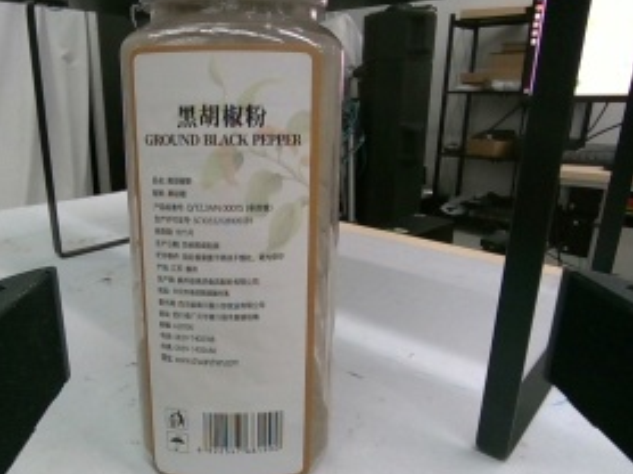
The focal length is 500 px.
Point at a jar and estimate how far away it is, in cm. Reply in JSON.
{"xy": [233, 58], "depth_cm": 14.1}
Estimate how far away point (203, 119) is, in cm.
14.5
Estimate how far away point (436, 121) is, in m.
3.140
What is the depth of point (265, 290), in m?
0.157
